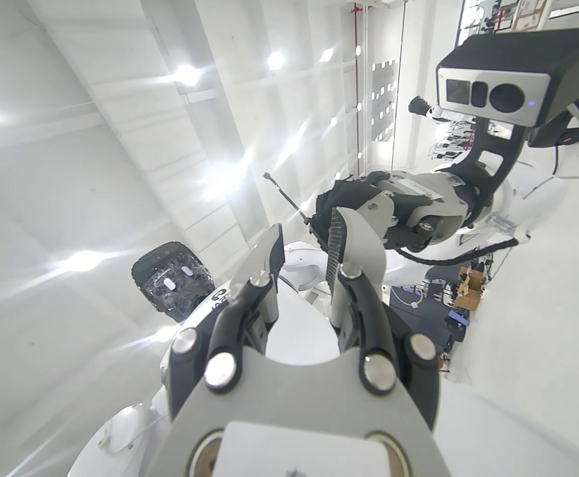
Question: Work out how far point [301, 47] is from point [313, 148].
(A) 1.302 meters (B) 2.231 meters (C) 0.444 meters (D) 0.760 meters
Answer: B

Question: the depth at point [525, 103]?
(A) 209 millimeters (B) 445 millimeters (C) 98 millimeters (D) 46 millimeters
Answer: C

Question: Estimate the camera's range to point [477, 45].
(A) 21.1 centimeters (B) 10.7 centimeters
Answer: B

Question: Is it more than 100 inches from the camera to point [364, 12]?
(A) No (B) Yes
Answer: B

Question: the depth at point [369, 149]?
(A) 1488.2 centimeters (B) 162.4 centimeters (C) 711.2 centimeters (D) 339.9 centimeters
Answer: C

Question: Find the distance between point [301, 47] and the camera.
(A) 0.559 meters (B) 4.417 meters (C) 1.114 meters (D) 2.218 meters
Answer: B

